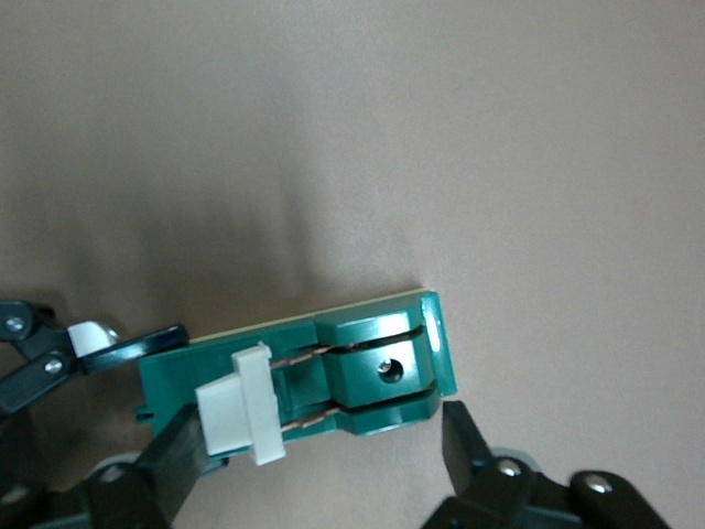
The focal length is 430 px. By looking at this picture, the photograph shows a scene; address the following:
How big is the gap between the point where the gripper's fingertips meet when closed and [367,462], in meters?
0.048

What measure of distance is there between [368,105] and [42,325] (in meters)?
0.158

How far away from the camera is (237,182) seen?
0.189 meters

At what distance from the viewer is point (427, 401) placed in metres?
0.153

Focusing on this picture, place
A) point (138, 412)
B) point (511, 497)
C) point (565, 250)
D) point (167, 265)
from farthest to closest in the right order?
point (565, 250) → point (167, 265) → point (138, 412) → point (511, 497)

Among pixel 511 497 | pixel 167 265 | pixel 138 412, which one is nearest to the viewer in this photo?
pixel 511 497

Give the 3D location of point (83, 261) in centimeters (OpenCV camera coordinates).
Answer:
(-11.7, -0.2, 18.1)

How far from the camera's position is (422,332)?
16.1 cm

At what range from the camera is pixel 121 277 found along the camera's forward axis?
0.183m

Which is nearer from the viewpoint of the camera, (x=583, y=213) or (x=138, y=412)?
(x=138, y=412)

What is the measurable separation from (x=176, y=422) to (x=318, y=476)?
0.084 meters

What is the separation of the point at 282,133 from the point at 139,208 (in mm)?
71

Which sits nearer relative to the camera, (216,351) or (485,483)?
(485,483)

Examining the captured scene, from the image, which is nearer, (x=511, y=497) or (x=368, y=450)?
(x=511, y=497)

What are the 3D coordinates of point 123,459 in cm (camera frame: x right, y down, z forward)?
(-9.8, 8.2, 17.9)

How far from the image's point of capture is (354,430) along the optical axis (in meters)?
0.150

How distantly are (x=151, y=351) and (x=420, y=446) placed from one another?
0.414ft

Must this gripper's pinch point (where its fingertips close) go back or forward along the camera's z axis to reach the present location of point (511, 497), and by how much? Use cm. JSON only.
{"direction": "back", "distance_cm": 6.8}

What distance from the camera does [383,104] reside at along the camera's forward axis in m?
0.197

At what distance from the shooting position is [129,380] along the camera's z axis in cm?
18.3

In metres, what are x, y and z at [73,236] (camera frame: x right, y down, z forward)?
(-0.121, -0.013, 0.181)

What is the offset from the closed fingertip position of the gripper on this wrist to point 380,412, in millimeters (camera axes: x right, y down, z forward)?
(20, -8, -14)

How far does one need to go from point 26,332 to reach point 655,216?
27.8cm

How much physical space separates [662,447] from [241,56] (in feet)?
0.915

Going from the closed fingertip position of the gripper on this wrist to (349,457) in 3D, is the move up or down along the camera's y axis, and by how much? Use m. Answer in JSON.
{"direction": "down", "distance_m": 0.029}

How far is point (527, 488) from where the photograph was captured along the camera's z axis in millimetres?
99

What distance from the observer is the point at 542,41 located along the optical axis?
0.675 feet
